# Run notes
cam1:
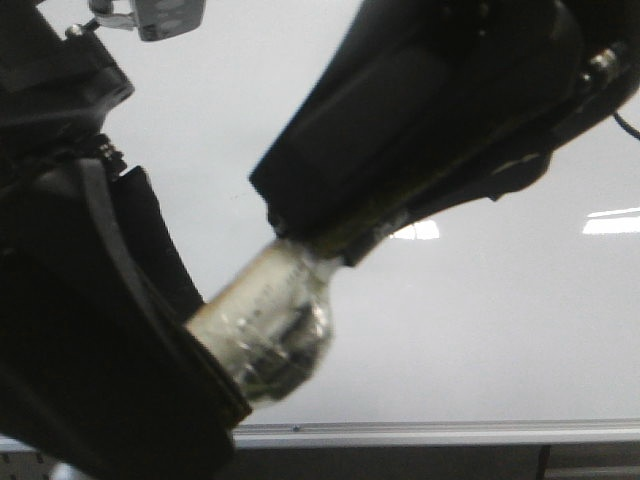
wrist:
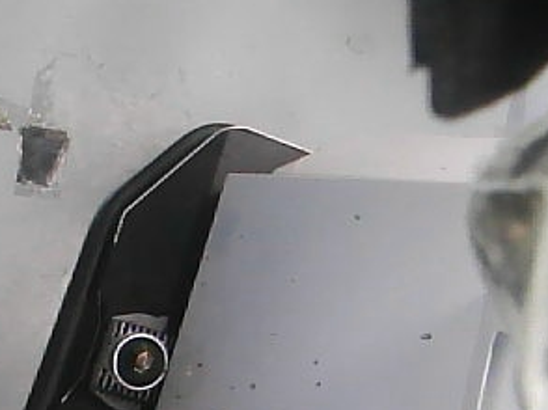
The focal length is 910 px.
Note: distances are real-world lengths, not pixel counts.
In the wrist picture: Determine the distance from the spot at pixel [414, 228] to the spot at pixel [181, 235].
About 346 mm.
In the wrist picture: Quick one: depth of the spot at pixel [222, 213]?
About 848 mm.
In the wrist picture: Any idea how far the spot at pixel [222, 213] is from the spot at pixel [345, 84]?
About 385 mm.
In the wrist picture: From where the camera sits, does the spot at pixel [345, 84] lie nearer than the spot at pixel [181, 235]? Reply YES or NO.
NO.
